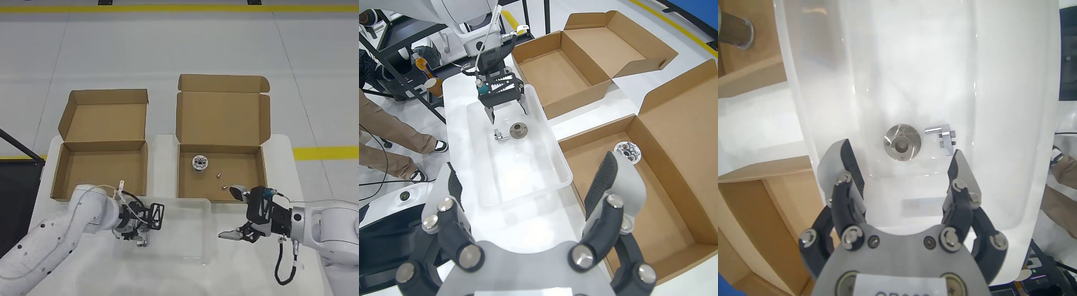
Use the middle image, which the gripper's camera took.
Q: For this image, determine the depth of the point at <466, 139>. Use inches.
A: 18.3
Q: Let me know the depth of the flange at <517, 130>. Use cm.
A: 45.8
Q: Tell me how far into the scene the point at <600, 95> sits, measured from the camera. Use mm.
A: 454
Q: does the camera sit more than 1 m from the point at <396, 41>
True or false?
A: False
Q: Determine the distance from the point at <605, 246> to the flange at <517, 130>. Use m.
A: 0.416
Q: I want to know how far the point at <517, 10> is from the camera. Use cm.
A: 190.5
